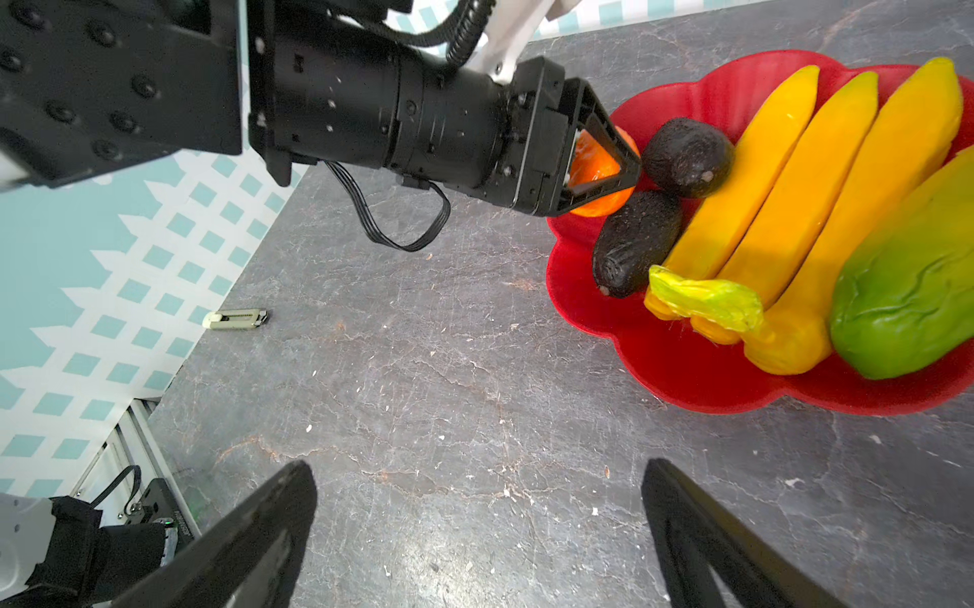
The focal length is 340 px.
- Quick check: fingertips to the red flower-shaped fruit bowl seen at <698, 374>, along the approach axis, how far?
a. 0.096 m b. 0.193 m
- a. 0.096 m
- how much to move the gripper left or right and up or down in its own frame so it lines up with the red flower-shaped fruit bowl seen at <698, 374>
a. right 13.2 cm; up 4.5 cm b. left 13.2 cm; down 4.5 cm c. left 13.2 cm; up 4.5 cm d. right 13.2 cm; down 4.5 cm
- d. right 13.2 cm; down 4.5 cm
